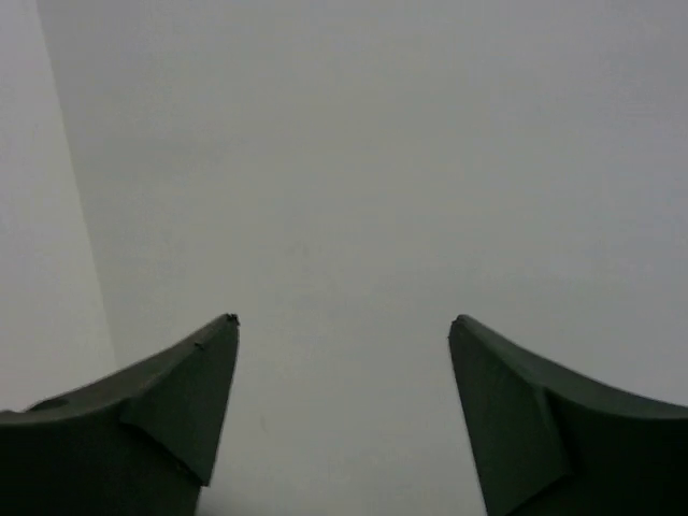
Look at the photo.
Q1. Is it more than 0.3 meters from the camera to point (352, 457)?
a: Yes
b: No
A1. a

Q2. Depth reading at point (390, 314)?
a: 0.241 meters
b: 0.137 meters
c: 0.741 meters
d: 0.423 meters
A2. d

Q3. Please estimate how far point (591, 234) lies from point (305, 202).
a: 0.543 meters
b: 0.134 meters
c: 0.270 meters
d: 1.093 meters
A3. c

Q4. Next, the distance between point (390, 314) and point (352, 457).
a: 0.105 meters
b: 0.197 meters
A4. b

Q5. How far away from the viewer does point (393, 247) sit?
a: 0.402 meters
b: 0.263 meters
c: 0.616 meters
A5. a

